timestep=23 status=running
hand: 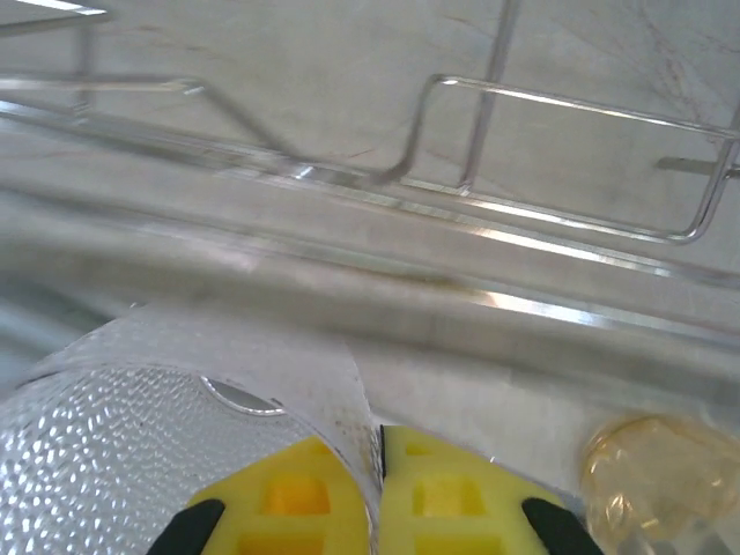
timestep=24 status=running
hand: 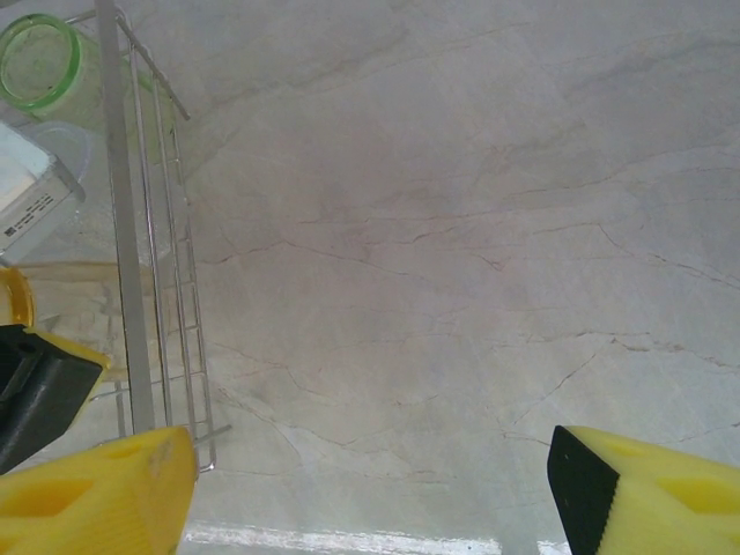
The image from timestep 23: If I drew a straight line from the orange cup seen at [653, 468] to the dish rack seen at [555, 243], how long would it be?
9.4 cm
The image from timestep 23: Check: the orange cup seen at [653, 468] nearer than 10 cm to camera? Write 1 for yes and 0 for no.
0
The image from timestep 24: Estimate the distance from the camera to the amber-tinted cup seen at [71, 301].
Approximately 34.7 cm.
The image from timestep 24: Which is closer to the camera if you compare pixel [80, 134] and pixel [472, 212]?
Pixel [80, 134] is closer.
